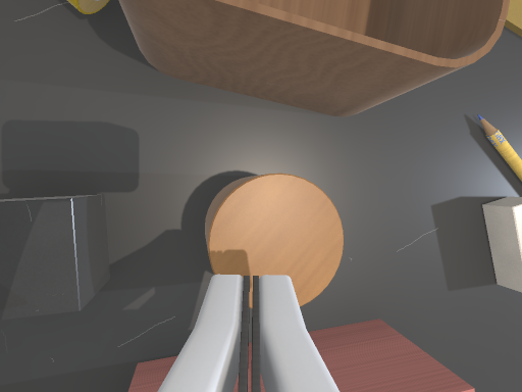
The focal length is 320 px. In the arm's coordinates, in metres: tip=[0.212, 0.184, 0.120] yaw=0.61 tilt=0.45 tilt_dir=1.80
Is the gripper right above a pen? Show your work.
Pen: at (503, 147)
Spot straight below the gripper: (238, 270)
Gap right in the picture ≈ 0.177 m
Gap up in the picture ≈ 0.063 m
Picture right, in the arm's axes = (cos(yaw), sin(yaw)) = (cos(0.61), sin(0.61)) = (0.820, 0.573)
Picture up, in the arm's axes = (-sin(yaw), cos(yaw)) = (-0.573, 0.820)
Move = gap right * picture right + gap up * picture up = 0.177 * (0.820, 0.573) + 0.063 * (-0.573, 0.820) = (0.109, 0.153) m
Goal = tip + move = (0.212, 0.184) + (0.109, 0.153) = (0.321, 0.337) m
Distance to move = sqrt(0.109^2 + 0.153^2) = 0.188 m
Lined up (within 0.02 m)? 0.188 >= 0.02, so no
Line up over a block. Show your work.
Block: at (505, 240)
Spot straight below the gripper: (238, 270)
Gap right in the picture ≈ 0.175 m
Gap up in the picture ≈ 0.003 m
Picture right, in the arm's axes = (cos(yaw), sin(yaw)) = (cos(0.61), sin(0.61)) = (0.820, 0.573)
Picture up, in the arm's axes = (-sin(yaw), cos(yaw)) = (-0.573, 0.820)
Move = gap right * picture right + gap up * picture up = 0.175 * (0.820, 0.573) + 0.003 * (-0.573, 0.820) = (0.142, 0.103) m
Goal = tip + move = (0.212, 0.184) + (0.142, 0.103) = (0.354, 0.287) m
Distance to move = sqrt(0.142^2 + 0.103^2) = 0.175 m
Lined up before moving (within 0.02 m)? 0.175 >= 0.02, so no
